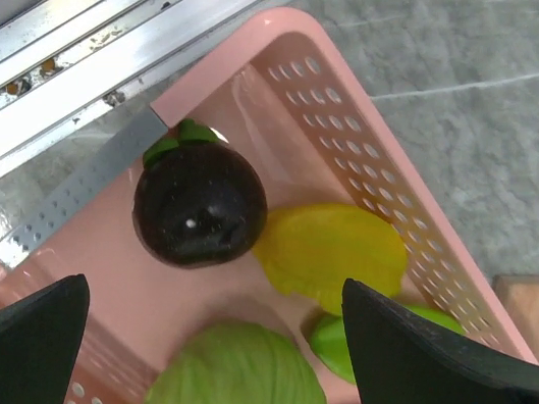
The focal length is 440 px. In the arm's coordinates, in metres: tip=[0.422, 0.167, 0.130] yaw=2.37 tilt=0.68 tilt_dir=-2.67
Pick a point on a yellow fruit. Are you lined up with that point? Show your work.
Yellow fruit: at (327, 243)
Spot straight below the gripper: (188, 243)
Gap right in the image: about 0.071 m
Gap up in the image: about -0.006 m
Image right, in the arm's axes = (cos(yaw), sin(yaw)) = (cos(2.37), sin(2.37)) = (-0.717, 0.697)
Image up, in the arm's axes = (-sin(yaw), cos(yaw)) = (-0.697, -0.717)
Move = gap right * image right + gap up * image up = 0.071 * (-0.717, 0.697) + (-0.006) * (-0.697, -0.717) = (-0.047, 0.054) m
Goal = tip + move = (0.422, 0.167) + (-0.047, 0.054) = (0.375, 0.221) m
Distance to move = sqrt((-0.047)^2 + 0.054^2) = 0.072 m
Lined up (within 0.02 m)? 0.072 >= 0.02, so no
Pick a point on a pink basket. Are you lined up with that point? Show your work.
Pink basket: at (273, 90)
Spot straight below the gripper: (188, 243)
Gap right in the image: about 0.055 m
Gap up in the image: about 0.070 m
Image right, in the arm's axes = (cos(yaw), sin(yaw)) = (cos(2.37), sin(2.37)) = (-0.717, 0.697)
Image up, in the arm's axes = (-sin(yaw), cos(yaw)) = (-0.697, -0.717)
Move = gap right * image right + gap up * image up = 0.055 * (-0.717, 0.697) + 0.070 * (-0.697, -0.717) = (-0.088, -0.012) m
Goal = tip + move = (0.422, 0.167) + (-0.088, -0.012) = (0.334, 0.155) m
Distance to move = sqrt((-0.088)^2 + (-0.012)^2) = 0.089 m
Lined up (within 0.02 m)? 0.089 >= 0.02, so no
